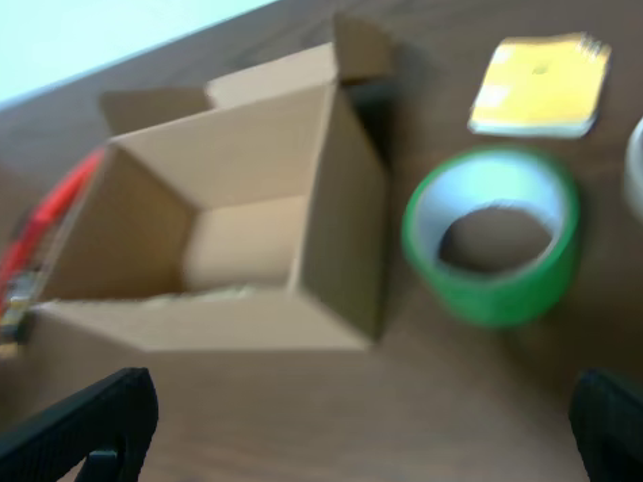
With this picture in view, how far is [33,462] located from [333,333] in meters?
0.190

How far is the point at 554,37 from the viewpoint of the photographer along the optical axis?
320 millimetres

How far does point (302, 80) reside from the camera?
39.8cm

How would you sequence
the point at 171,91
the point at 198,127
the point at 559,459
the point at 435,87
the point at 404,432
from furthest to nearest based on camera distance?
the point at 171,91 > the point at 435,87 > the point at 198,127 > the point at 404,432 > the point at 559,459

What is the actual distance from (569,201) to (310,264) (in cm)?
13.1

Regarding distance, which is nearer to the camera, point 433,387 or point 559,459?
point 559,459

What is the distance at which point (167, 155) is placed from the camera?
335 millimetres

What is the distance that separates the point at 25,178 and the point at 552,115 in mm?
617

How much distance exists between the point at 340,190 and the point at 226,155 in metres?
0.113

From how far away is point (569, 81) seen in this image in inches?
11.09

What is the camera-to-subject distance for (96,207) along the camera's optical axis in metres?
0.322

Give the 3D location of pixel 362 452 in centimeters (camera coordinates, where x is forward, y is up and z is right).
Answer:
(24.4, -11.8, 2.3)

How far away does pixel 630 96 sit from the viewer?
26.9cm

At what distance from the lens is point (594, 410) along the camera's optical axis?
81mm

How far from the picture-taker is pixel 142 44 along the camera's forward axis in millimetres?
650

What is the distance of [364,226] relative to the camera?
27.5 centimetres

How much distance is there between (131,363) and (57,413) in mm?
307

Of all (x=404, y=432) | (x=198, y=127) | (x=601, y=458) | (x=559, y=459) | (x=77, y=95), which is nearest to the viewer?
(x=601, y=458)

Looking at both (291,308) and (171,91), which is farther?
(171,91)

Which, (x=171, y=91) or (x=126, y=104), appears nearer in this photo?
(x=126, y=104)

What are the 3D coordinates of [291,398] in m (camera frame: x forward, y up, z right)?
(0.279, -0.099, -0.018)

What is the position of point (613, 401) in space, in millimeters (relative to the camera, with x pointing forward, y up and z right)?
(74, -29, 53)

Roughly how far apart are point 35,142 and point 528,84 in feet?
2.061
